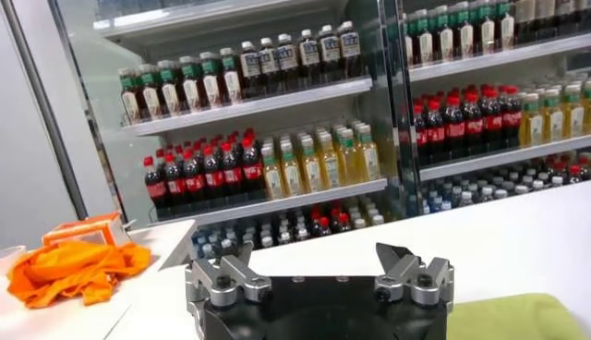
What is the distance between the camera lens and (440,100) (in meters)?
1.15

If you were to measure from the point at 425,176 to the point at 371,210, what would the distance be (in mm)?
245

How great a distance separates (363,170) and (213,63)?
0.65m

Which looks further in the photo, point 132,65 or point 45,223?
point 45,223

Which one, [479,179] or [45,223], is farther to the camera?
[45,223]

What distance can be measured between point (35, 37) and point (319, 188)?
1.61 meters

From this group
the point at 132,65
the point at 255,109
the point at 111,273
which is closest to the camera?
the point at 111,273

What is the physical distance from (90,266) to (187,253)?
265 mm

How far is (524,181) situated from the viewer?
1194 millimetres

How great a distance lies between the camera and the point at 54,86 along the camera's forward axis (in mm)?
1551

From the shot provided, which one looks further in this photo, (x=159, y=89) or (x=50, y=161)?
(x=50, y=161)

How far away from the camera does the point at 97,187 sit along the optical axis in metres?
1.65

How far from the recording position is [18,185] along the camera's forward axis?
162.9cm

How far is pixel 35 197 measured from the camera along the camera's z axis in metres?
1.65

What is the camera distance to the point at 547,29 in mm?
1077

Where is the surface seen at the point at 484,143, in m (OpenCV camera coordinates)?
(0.703, -0.115, 1.125)

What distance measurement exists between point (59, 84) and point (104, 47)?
0.74 m

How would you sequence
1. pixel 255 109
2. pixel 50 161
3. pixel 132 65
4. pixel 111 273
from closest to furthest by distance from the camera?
pixel 111 273 → pixel 255 109 → pixel 132 65 → pixel 50 161

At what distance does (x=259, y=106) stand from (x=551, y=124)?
1.06 metres

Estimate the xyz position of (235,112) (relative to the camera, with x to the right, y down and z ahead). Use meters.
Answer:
(-0.203, -0.212, 1.036)

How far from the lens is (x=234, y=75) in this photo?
104.0 cm

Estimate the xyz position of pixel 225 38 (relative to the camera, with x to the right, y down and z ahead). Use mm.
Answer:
(-292, -569, 1267)

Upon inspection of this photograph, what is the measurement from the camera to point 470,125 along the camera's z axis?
1102mm
